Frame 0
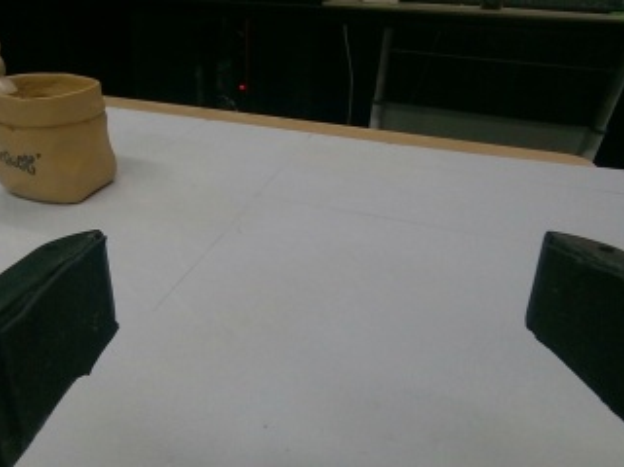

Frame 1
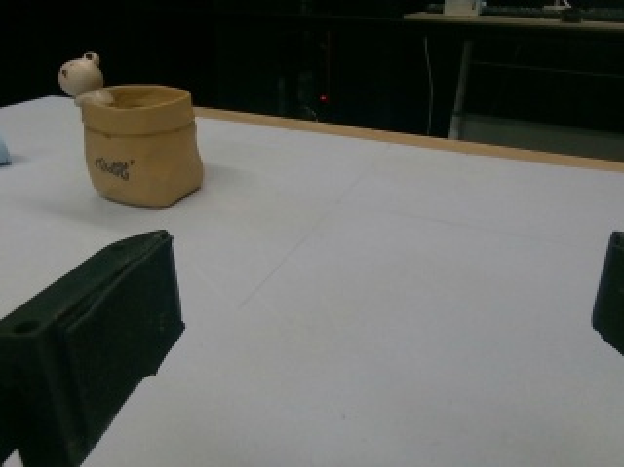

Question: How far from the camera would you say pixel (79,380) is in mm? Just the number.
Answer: 62

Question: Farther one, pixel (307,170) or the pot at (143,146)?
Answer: pixel (307,170)

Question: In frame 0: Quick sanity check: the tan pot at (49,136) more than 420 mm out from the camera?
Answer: nope

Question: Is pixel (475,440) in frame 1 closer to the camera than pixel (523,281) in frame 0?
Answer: yep

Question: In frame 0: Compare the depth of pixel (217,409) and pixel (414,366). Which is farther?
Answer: pixel (414,366)

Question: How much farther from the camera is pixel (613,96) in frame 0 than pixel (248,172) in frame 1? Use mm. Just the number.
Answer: 1018

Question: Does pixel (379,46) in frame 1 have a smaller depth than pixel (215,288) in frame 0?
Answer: nope

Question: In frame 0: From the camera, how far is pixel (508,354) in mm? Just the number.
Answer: 198

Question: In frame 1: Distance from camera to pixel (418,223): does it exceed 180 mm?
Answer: yep

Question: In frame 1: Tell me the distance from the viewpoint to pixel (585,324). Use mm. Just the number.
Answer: 205

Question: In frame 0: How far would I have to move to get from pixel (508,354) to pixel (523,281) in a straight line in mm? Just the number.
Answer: 64

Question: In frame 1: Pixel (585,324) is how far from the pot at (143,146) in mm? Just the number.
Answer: 296

